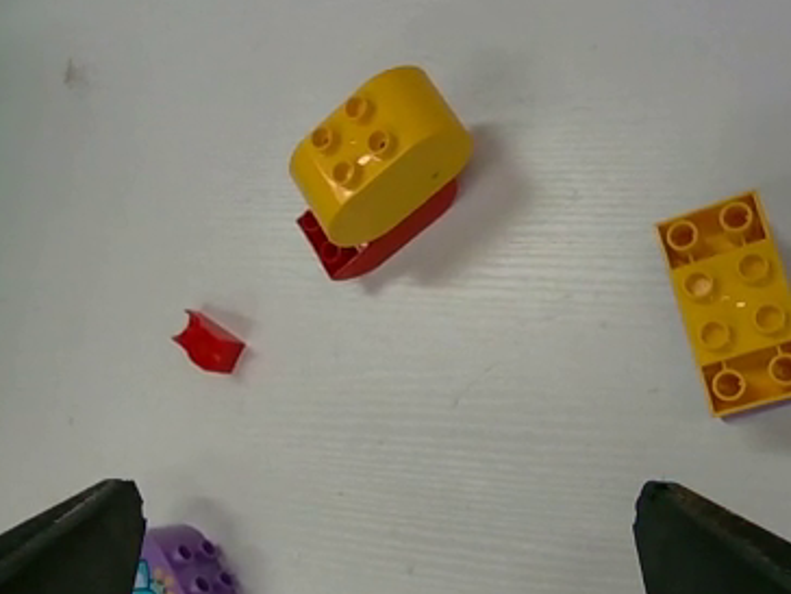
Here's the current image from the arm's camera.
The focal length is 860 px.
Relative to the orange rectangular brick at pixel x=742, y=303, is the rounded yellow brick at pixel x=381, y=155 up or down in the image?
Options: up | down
up
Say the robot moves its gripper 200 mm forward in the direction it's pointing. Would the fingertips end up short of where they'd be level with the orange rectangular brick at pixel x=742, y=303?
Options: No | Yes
No
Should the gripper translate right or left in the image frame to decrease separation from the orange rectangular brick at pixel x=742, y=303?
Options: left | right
right
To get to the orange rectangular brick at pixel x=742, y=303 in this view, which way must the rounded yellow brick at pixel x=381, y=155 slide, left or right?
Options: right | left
right
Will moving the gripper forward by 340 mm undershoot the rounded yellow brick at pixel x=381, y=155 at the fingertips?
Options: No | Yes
No
